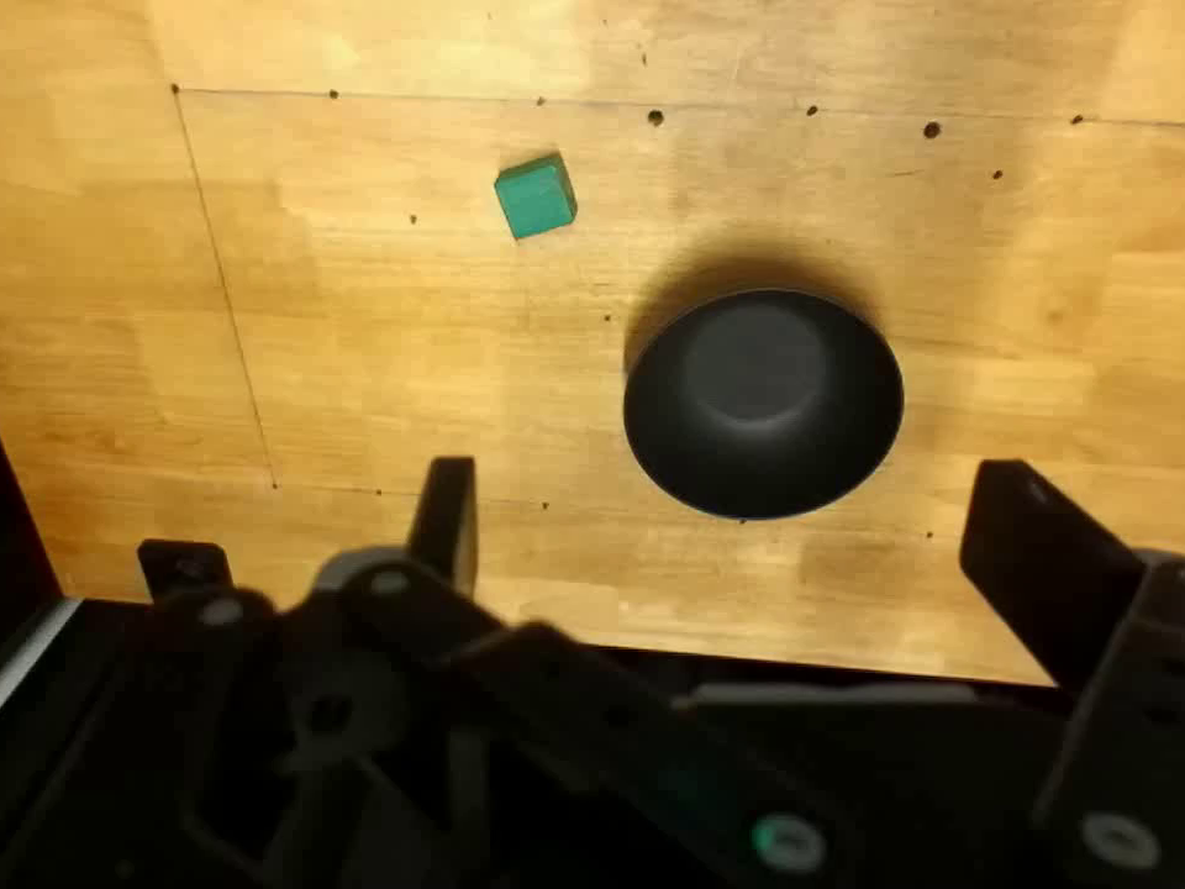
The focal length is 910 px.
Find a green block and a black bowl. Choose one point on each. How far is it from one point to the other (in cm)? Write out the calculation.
Green block: pixel (537, 198), depth ≈ 44.8 cm
Black bowl: pixel (764, 408), depth ≈ 51.8 cm
Offset in the image plane ≈ 16.3 cm
Depth offset = 51.8 - 44.8 = 7.0 cm
Total distance = √(offset in the image plane² + depth offset²) = √(16.3² + 7.0²) = 17.7 cm
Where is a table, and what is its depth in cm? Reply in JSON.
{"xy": [1127, 309], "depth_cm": 46.7}
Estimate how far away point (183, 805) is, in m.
0.079
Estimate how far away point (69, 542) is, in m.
0.656
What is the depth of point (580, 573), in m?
0.616
